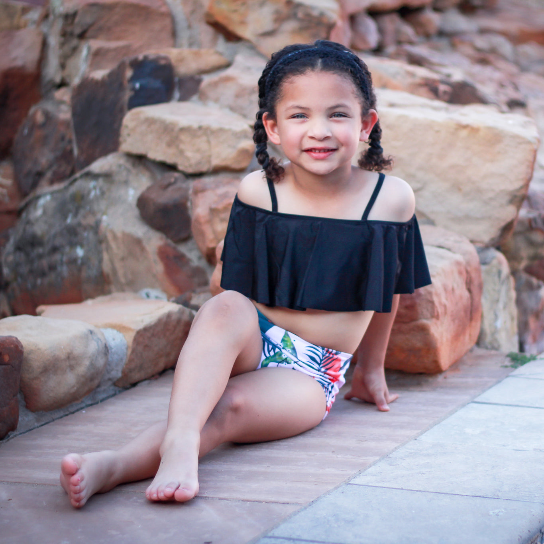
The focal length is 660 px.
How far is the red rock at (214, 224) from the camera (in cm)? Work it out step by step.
Endpoints: (233, 174), (208, 262)
Physical size ≈ 37.8 cm
Size in the image = √((233 - 208)² + (262 - 174)²) = 91 px
Depth = focal length × physical size / size in the image = 660 × 37.8 / 91 = 274.2 cm
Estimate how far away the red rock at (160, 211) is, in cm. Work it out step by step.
Endpoints: (174, 172), (174, 242)
Physical size ≈ 30.4 cm
Size in the image = 242 - 172 = 70 px
Depth = focal length × physical size / size in the image = 660 × 30.4 / 70 = 286.6 cm
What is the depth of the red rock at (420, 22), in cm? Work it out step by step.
Endpoints: (404, 19), (440, 19)
Physical size ≈ 22.9 cm
Size in the image = 440 - 404 = 36 px
Depth = focal length × physical size / size in the image = 660 × 22.9 / 36 = 419.8 cm
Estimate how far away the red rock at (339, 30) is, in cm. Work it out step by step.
Endpoints: (346, 16), (346, 46)
Physical size ≈ 15.0 cm
Size in the image = 46 - 16 = 30 px
Depth = focal length × physical size / size in the image = 660 × 15.0 / 30 = 330.0 cm
